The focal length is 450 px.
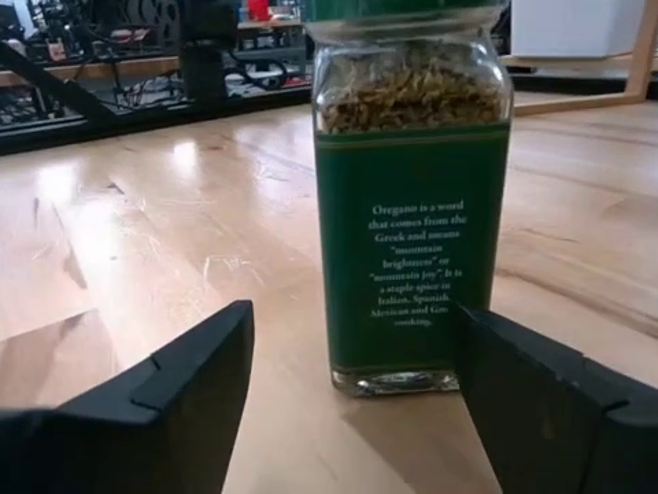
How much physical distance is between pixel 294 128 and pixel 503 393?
0.425m

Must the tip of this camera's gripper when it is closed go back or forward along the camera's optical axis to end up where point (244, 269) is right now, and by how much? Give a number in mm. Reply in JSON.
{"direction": "forward", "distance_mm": 86}

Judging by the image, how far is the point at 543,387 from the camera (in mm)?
71

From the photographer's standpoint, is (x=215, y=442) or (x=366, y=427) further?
(x=366, y=427)

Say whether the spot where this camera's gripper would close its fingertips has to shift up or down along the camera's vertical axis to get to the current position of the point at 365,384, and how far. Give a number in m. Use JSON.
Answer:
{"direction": "down", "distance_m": 0.019}

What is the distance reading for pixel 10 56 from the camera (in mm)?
423

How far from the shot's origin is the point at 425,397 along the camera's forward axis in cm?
12.4

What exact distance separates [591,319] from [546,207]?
0.102m

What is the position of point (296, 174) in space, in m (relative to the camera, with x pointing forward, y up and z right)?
(0.321, 0.052, -0.024)

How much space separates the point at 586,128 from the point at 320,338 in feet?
1.198

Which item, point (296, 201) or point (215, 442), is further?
point (296, 201)

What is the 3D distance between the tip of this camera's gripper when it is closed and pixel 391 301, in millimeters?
10

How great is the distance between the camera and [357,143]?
95 millimetres

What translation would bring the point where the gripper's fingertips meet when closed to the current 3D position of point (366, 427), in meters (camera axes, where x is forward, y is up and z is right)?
(0.006, -0.028, 0.003)

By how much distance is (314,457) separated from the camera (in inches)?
4.24

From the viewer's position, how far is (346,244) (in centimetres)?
10.4

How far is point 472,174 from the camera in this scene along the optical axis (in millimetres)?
98

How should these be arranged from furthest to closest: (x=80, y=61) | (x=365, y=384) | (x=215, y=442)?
(x=80, y=61) > (x=365, y=384) > (x=215, y=442)

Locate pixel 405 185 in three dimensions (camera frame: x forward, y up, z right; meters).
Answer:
(0.098, 0.013, 0.017)

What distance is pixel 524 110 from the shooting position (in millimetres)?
468

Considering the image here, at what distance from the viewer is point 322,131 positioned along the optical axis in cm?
9.7

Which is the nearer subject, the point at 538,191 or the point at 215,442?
the point at 215,442

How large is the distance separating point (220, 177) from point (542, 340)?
11.05 inches

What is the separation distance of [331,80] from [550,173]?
0.794 ft

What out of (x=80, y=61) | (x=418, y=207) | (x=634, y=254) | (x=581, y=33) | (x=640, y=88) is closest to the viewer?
(x=418, y=207)

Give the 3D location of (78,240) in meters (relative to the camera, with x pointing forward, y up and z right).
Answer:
(0.234, 0.003, -0.135)

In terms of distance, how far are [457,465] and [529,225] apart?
0.148 m
